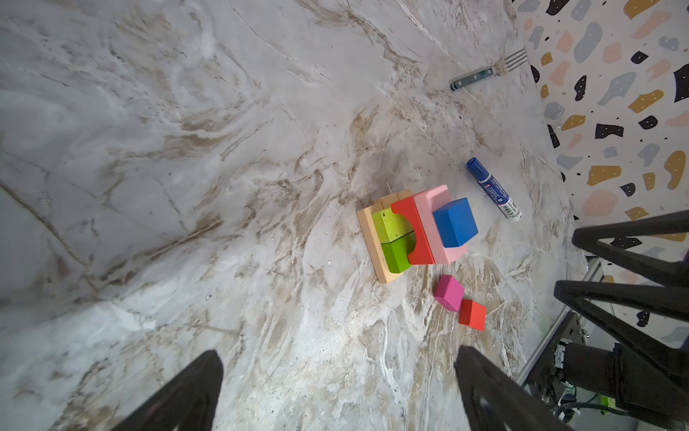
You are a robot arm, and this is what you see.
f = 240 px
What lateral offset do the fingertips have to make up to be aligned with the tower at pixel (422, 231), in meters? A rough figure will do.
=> Something like 0.07 m to the right.
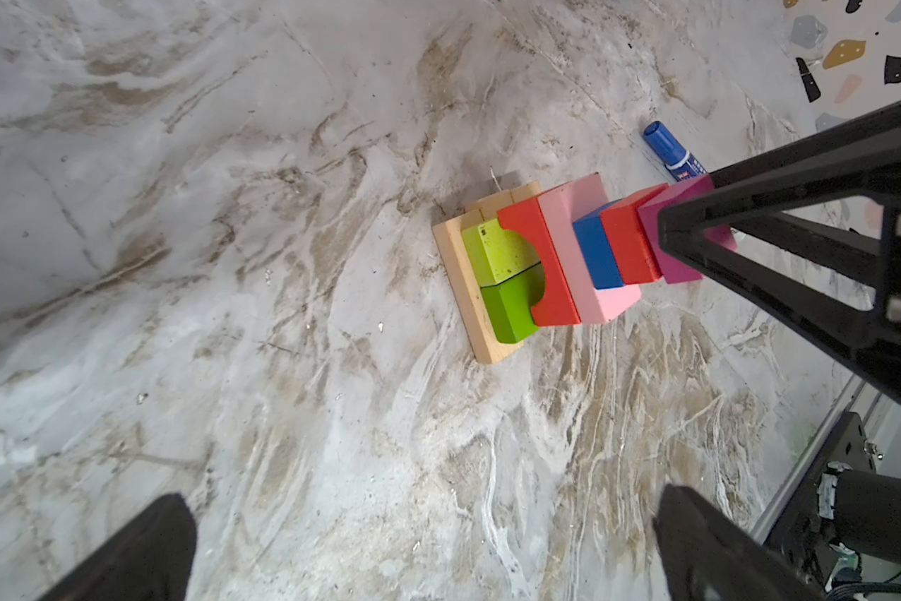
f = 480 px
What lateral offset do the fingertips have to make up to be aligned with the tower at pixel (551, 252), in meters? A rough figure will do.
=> Something like 0.06 m to the right.
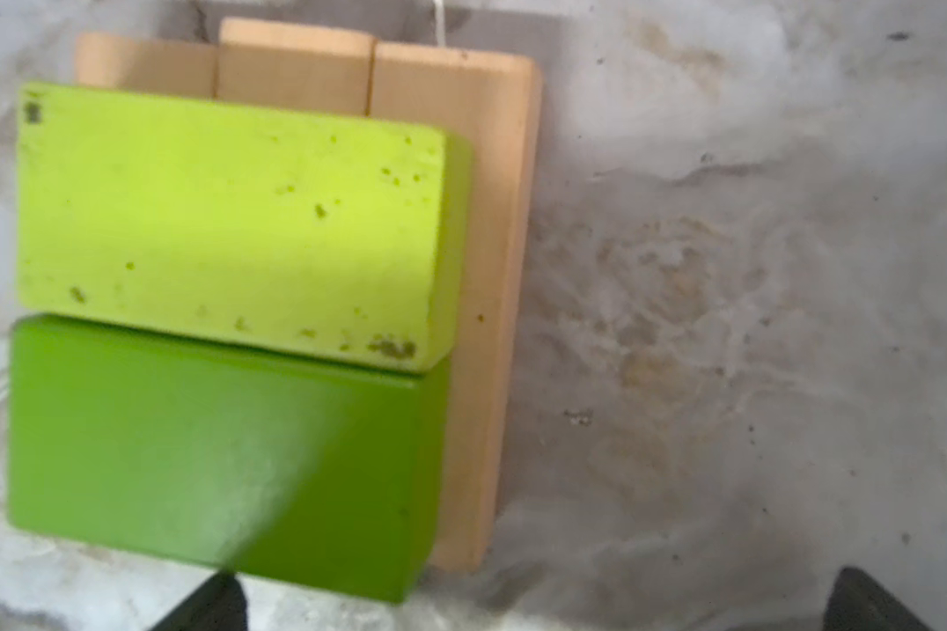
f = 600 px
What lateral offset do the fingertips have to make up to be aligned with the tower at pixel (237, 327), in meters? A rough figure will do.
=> Something like 0.04 m to the left.
